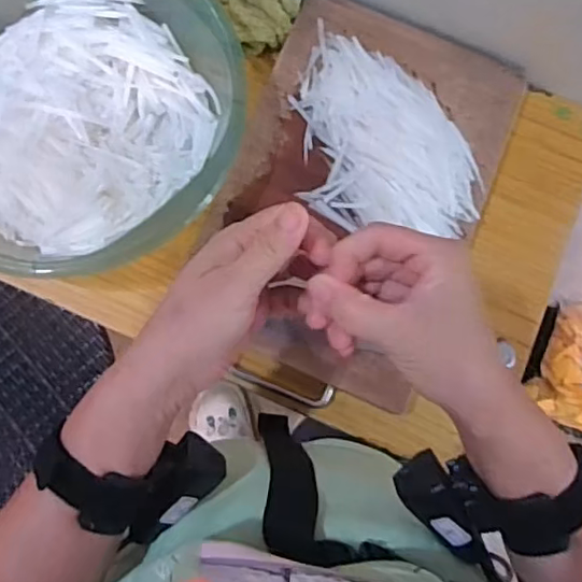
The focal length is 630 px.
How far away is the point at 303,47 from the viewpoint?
0.614 metres

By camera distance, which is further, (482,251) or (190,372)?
(482,251)

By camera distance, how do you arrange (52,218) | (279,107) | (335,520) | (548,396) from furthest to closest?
(548,396) → (279,107) → (52,218) → (335,520)

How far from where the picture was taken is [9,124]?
53.4 centimetres

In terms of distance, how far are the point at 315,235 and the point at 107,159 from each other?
0.291m

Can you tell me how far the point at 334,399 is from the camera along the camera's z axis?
1.965 ft

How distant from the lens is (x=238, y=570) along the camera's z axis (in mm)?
307

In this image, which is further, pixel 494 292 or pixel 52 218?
pixel 494 292

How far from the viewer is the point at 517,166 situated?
2.161ft

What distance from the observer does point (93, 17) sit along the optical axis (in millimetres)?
573

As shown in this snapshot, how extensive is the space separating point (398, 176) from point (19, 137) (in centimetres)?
34.0

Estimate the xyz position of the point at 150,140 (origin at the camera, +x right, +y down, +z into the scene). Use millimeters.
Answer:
(-134, -144, 587)

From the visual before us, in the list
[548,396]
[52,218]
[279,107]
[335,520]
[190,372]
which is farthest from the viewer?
[548,396]

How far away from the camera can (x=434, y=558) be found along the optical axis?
1.306ft

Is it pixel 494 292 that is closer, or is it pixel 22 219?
pixel 22 219

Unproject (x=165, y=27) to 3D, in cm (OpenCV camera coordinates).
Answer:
(-11.9, -24.9, 57.5)

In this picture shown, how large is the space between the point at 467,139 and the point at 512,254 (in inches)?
4.93

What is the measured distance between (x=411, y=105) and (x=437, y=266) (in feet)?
0.966

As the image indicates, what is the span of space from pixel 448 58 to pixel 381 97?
0.104m

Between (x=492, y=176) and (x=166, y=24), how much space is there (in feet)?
1.136

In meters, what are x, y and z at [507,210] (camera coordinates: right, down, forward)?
(0.218, -0.084, 0.657)

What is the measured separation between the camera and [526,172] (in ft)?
2.162

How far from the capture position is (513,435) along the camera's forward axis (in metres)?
0.345
